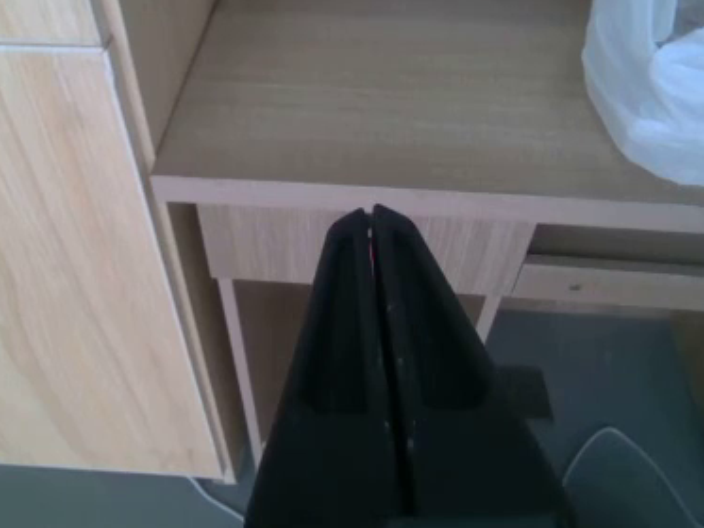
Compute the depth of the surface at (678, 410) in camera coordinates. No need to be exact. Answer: 108 centimeters
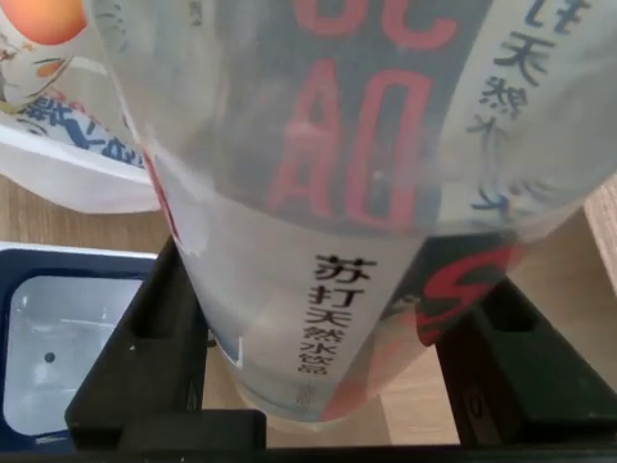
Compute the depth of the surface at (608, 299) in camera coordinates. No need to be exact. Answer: 20 centimeters
